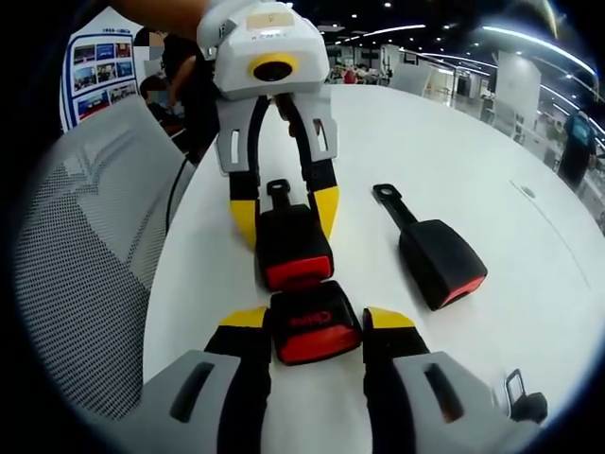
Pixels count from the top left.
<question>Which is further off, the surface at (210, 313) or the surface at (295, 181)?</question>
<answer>The surface at (295, 181)</answer>
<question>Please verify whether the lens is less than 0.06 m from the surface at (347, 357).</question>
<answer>No</answer>
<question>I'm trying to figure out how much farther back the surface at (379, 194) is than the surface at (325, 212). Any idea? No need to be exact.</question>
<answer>0.05 m</answer>
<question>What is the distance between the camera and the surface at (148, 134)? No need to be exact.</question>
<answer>0.21 m</answer>
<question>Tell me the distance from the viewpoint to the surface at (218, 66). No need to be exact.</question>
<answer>0.08 m</answer>
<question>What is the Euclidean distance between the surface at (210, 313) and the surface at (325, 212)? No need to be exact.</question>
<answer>0.13 m</answer>
